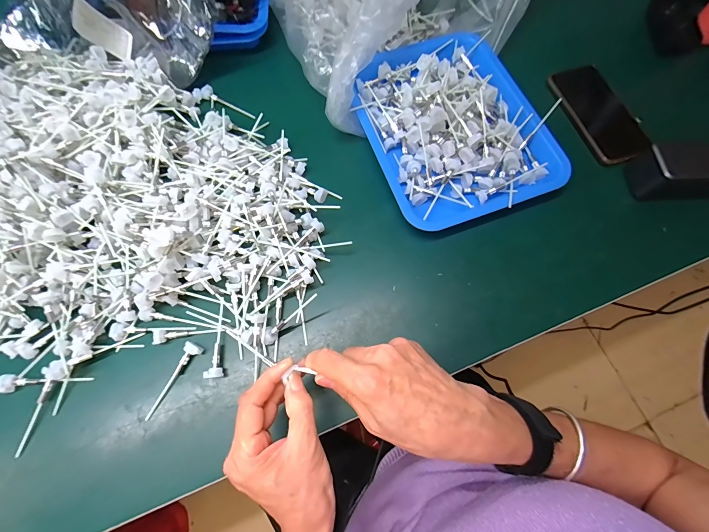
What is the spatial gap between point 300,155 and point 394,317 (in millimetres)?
259

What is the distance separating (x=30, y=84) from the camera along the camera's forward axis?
1.416 ft

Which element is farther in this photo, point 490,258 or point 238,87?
point 238,87

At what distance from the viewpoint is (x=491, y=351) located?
1.183 feet

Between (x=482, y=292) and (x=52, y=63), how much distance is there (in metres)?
0.679

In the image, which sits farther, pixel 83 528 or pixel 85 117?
pixel 85 117

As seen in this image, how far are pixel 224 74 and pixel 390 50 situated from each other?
25.3 cm

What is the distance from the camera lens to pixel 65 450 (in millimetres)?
339

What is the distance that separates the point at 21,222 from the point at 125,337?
167mm

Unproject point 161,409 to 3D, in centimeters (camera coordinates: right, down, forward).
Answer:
(-20.4, 15.2, 34.4)

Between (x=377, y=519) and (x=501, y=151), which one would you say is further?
(x=501, y=151)

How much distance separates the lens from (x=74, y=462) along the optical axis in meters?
0.335

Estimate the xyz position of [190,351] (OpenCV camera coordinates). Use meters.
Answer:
(-0.176, 0.092, 0.351)

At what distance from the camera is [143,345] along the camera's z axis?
366 mm

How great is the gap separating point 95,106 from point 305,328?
0.376 metres

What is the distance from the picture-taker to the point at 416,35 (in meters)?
0.500

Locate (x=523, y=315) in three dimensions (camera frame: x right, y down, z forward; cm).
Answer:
(19.6, 5.8, 38.0)

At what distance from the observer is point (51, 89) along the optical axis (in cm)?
44.7

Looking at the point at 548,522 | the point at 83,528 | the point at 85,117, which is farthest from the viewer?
the point at 85,117

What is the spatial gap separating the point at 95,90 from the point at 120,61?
0.125 meters

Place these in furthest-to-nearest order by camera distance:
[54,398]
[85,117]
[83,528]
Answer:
[85,117] → [54,398] → [83,528]

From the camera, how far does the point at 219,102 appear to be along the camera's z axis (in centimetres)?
47.9

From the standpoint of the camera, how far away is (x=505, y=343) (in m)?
0.365
